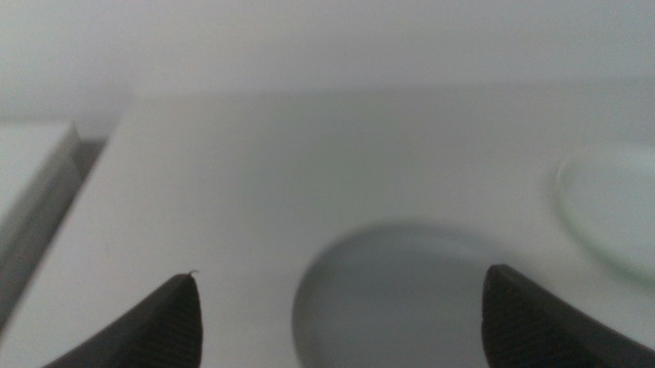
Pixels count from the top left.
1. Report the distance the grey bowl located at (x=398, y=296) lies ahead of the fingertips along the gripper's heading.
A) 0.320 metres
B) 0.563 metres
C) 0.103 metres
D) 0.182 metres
D
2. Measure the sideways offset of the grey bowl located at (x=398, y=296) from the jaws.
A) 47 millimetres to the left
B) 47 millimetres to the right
B
